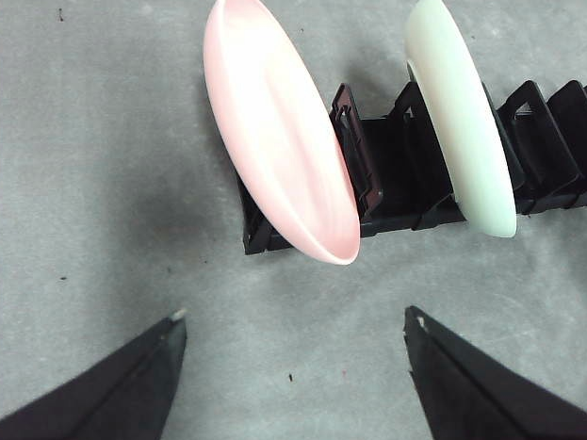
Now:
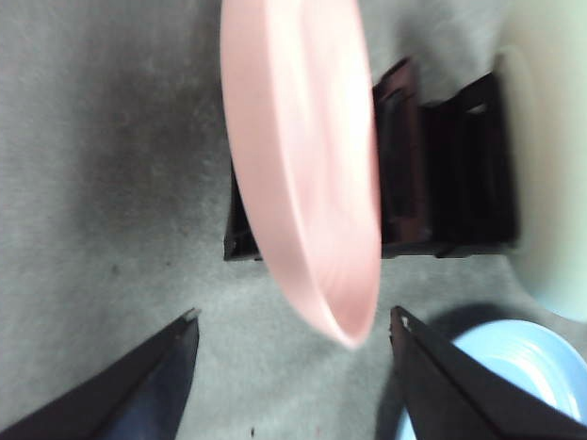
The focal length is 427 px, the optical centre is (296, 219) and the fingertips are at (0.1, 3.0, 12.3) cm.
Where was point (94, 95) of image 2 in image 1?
[137, 158]
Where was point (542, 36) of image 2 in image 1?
[415, 46]
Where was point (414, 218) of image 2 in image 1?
[372, 189]
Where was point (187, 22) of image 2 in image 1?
[191, 100]
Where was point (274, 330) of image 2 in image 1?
[293, 299]
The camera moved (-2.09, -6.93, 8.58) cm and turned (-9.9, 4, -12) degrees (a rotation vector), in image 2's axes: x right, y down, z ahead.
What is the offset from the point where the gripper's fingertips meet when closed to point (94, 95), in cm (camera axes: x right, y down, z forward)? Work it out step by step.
Match in image 1: (137, 158)
Lens distortion: small
Without the rotation = (137, 158) rotated by (9.9, -4, 12) degrees = (119, 39)
Parallax in y = 39 - 95 = -56 px
Pixels from centre = 39 - 219 = -180 px
Depth = (focal length * move down - pixels from centre * move ahead) / parallax = (427 * (-6.93) - (-180) * 8.58) / (-56) = (-2959.11 - (-1544.4)) / (-56) = -1414.71 / (-56) = 25.3 cm
Right of the camera = (x - centre x) * depth / focal length = (94 - 296) * 25.3 / 427 = -12.0 cm
Down from the camera = (y - centre y) * depth / focal length = (95 - 219) * 25.3 / 427 = -7.3 cm
Offset = (right, down, depth) - fingertips = (-12.0, -7.3, 25.3) - (0.1, 3.0, 12.3) = (-12.1, -10.3, 13.0) cm
Between the fingers? no
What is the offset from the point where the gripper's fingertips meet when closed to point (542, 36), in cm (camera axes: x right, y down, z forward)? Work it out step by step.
Match in image 1: (415, 46)
Lens distortion: small
Without the rotation = (415, 46) rotated by (9.9, -4, 12) degrees = (435, -13)
Parallax in x = 435 - 542 = -107 px
Pixels from centre = 435 - 296 = 139 px
Depth = (focal length * move right - pixels from centre * move ahead) / parallax = (427 * (-2.09) - 139 * 8.58) / (-107) = (-892.43 - 1192.62) / (-107) = -2085.05 / (-107) = 19.5 cm
Right of the camera = (x - centre x) * depth / focal length = (542 - 296) * 19.5 / 427 = 11.2 cm
Down from the camera = (y - centre y) * depth / focal length = (36 - 219) * 19.5 / 427 = -8.4 cm
Offset = (right, down, depth) - fingertips = (11.2, -8.4, 19.5) - (0.1, 3.0, 12.3) = (11.1, -11.4, 7.2) cm
Between the fingers? no
